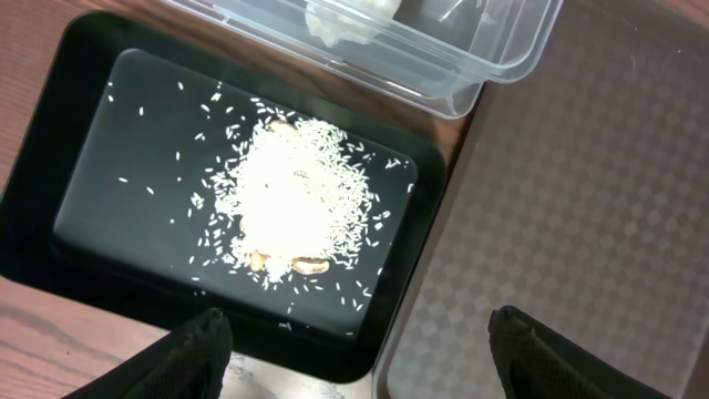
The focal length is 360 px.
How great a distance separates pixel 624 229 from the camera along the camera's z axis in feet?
1.030

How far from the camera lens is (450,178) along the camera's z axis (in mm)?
294

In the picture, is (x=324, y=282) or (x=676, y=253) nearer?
(x=324, y=282)

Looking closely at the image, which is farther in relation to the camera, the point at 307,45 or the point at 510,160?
the point at 510,160

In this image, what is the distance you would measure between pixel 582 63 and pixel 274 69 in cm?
25.7

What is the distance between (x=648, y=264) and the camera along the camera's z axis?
0.318m

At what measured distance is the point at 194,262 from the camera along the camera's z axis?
28.1 cm

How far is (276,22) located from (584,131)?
26.8 centimetres

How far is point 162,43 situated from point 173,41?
1.3cm

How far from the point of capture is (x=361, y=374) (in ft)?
0.860

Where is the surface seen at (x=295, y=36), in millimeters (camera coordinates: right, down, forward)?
(-47, -123, 270)

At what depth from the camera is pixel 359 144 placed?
0.290m

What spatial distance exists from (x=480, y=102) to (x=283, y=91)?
0.159 m

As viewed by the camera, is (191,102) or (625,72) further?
(625,72)

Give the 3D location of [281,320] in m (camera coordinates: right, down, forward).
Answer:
(-0.061, 0.098, 0.291)

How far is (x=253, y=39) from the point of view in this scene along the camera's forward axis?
0.907ft

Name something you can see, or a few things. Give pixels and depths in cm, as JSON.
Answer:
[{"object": "black tray", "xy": [76, 144], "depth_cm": 26.5}]

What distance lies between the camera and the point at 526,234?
0.305 m
